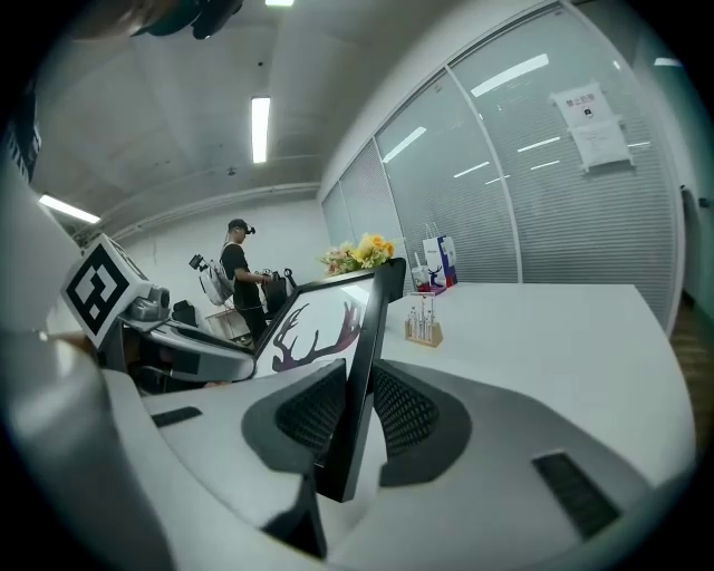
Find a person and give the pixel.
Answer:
[240, 278]

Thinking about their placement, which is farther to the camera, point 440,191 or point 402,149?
point 402,149

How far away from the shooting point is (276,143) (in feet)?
8.020

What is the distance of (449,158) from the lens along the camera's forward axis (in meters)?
1.043

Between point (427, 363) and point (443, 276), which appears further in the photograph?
point (443, 276)

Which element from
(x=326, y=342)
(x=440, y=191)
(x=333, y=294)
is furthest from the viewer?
(x=440, y=191)

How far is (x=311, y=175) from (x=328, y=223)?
129.1 centimetres

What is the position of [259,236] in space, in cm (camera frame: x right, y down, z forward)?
(-212.8, -91.6, 320.3)

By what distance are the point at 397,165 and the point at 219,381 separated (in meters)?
1.956

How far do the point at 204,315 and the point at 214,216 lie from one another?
6.725 feet

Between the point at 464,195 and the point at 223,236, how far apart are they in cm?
405.0

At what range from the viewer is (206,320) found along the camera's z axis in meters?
2.587

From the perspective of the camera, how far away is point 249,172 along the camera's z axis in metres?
2.782

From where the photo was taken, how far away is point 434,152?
3.690 feet

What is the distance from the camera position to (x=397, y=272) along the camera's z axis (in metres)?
1.386

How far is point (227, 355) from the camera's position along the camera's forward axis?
0.387 ft

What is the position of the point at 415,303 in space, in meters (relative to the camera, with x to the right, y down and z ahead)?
(0.160, 0.068, 0.465)

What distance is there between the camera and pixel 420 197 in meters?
1.420
